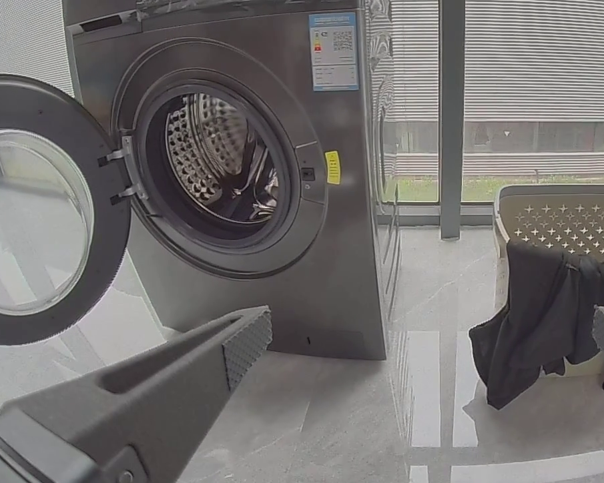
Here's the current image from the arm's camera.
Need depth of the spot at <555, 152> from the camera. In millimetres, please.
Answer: 949 millimetres
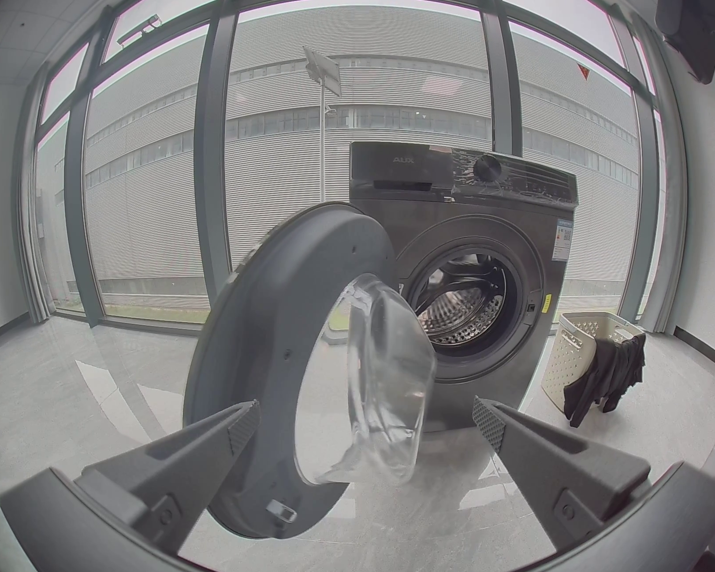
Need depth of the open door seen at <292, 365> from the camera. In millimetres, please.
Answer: 164 millimetres
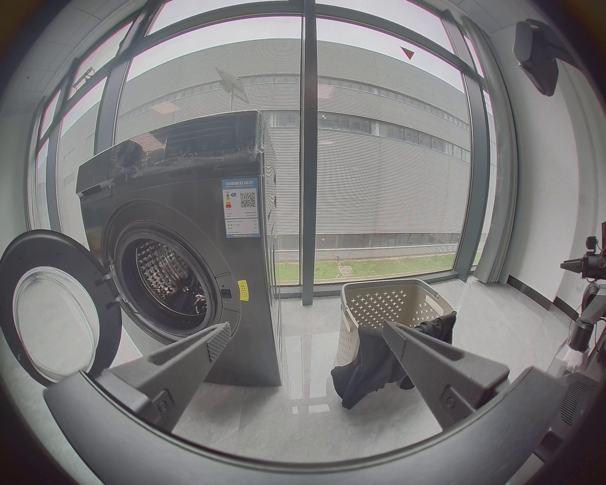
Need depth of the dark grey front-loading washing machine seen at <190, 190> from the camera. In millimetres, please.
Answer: 262 millimetres
